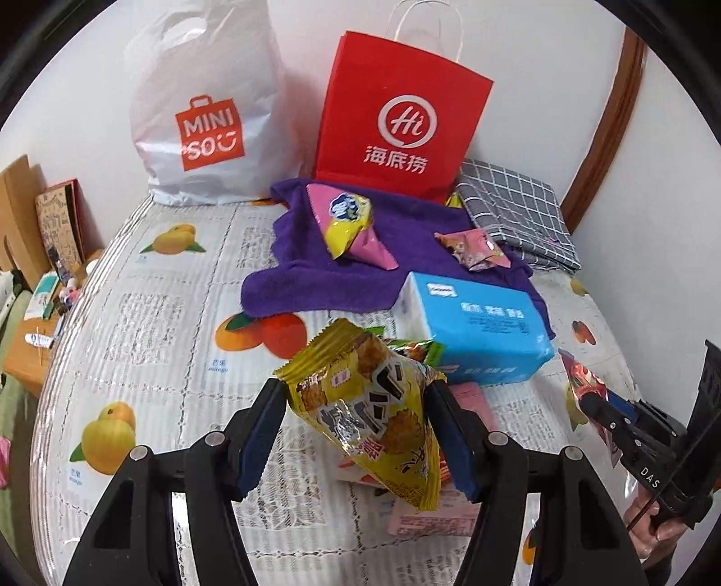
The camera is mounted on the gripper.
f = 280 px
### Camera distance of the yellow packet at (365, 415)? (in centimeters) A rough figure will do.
roughly 8 cm

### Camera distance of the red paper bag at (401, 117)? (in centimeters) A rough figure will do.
roughly 31 cm

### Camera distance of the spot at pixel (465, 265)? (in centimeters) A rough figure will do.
roughly 36 cm

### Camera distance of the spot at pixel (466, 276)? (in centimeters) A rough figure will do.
roughly 36 cm

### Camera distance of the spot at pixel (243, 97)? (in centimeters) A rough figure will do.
roughly 23 cm

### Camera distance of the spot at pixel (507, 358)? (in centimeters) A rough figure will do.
roughly 22 cm

